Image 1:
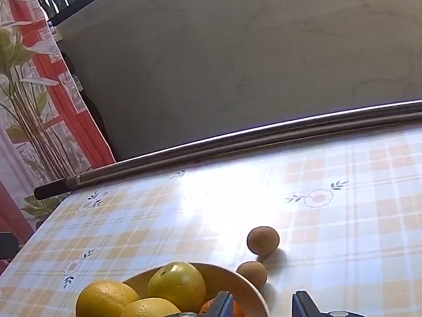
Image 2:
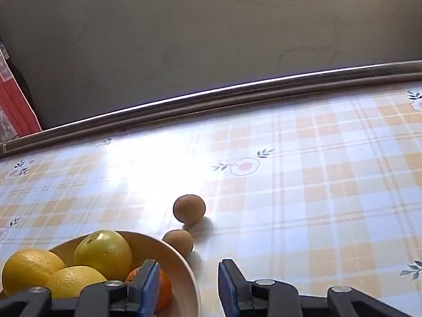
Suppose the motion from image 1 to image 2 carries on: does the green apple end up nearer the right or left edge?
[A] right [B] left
[B] left
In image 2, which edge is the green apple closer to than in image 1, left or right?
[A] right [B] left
[B] left
